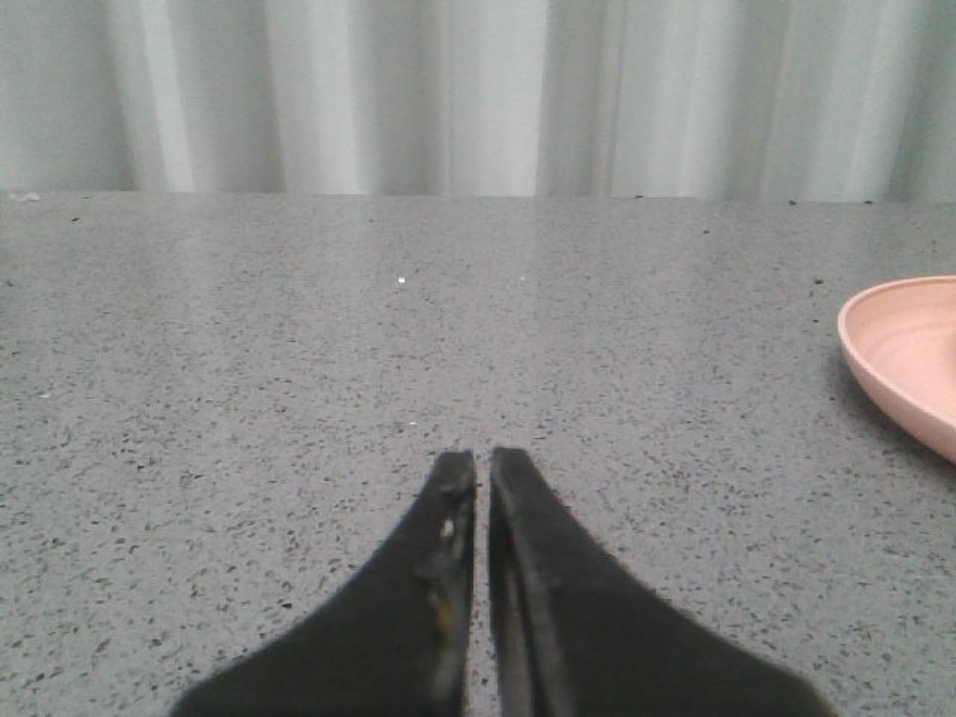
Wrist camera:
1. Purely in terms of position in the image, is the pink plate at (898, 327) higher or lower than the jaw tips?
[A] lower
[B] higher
[B] higher
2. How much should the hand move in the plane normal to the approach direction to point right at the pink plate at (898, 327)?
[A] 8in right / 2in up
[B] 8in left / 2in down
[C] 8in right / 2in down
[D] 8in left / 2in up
[C] 8in right / 2in down
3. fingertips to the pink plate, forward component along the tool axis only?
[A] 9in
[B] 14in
[A] 9in
